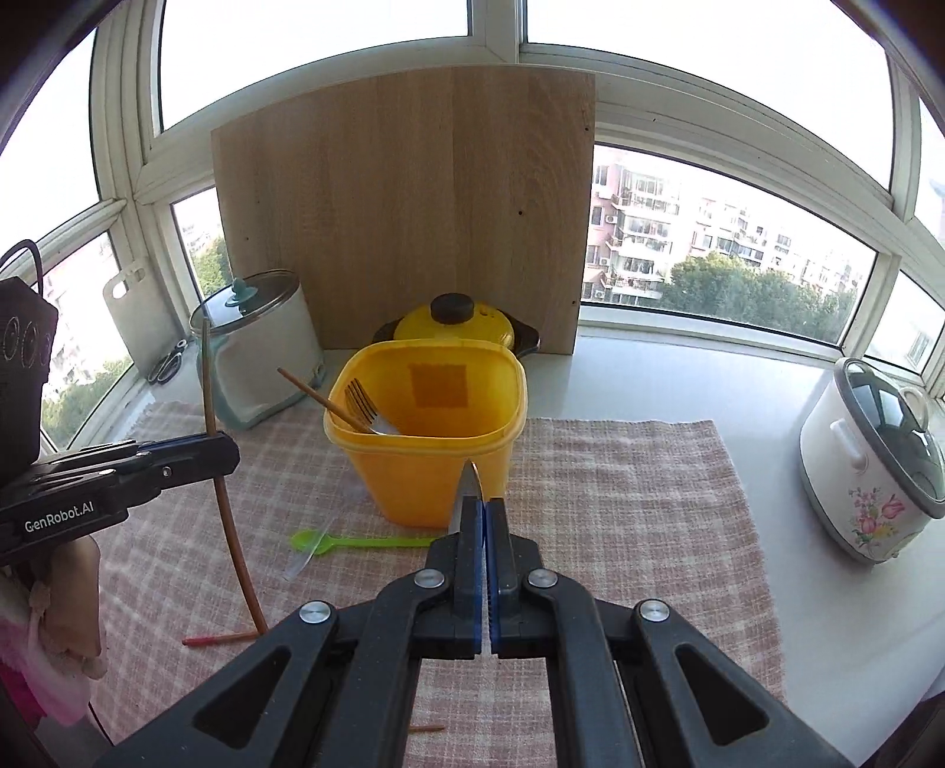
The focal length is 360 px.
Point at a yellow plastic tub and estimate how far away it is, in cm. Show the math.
Position in the image: (432, 449)
Endpoints: (326, 433), (520, 433)
Size in pixels = 520 - 326 = 194 px
Real size ≈ 13.4 cm
Depth = focal length · real size / size in pixels = 360 · 13.4 / 194 = 24.9 cm
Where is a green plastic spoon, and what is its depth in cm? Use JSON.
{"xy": [355, 541], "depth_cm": 31.6}
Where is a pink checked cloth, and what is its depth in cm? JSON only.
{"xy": [621, 503], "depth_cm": 34.7}
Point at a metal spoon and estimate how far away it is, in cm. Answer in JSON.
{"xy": [470, 485], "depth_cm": 14.0}
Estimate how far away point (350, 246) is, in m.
0.451
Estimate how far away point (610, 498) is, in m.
0.352
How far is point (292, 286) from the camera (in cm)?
40.8
